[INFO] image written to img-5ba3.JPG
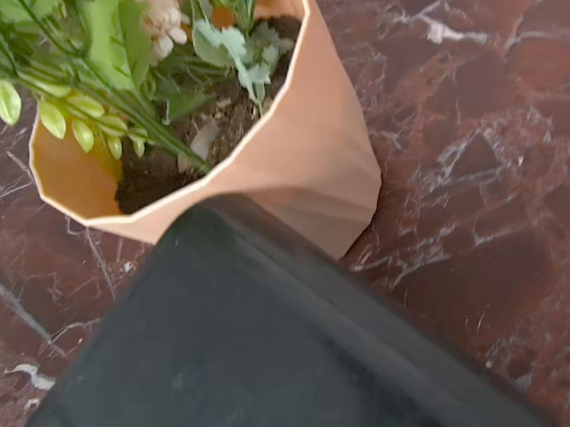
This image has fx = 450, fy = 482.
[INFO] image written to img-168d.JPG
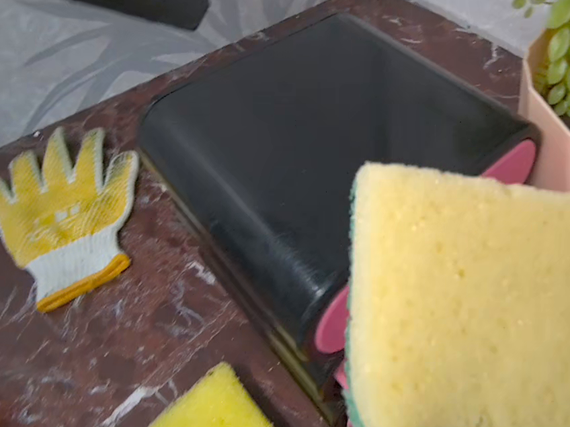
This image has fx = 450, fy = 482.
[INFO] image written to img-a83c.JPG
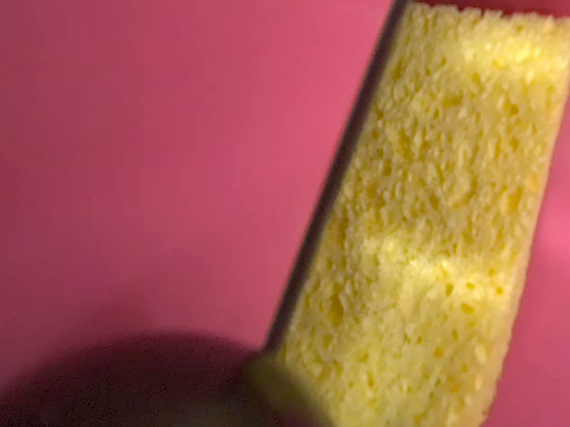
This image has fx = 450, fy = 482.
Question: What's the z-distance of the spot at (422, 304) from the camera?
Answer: Maybe 8.7 centimeters.

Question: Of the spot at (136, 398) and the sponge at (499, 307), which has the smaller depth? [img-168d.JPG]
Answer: Going with the sponge at (499, 307).

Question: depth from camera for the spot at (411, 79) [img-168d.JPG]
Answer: Around 28.8 centimeters.

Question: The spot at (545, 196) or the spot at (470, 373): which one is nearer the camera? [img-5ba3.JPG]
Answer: The spot at (470, 373) is closest.

